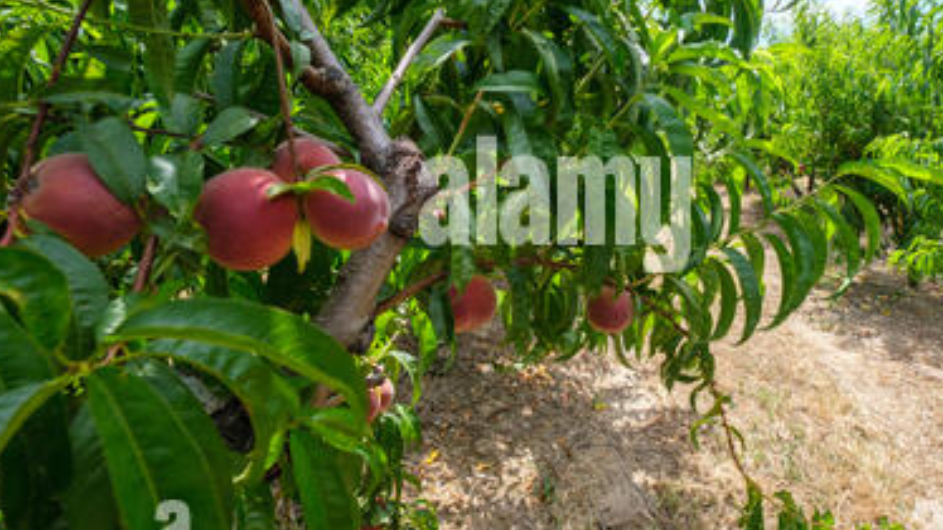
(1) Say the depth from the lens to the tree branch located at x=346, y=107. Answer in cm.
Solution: About 61.4 cm.
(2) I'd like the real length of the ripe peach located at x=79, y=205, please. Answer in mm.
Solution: About 76 mm.
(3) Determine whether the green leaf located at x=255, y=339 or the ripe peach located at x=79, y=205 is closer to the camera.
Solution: The green leaf.
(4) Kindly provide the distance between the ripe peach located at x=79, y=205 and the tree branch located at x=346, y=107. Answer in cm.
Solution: About 24.4 cm.
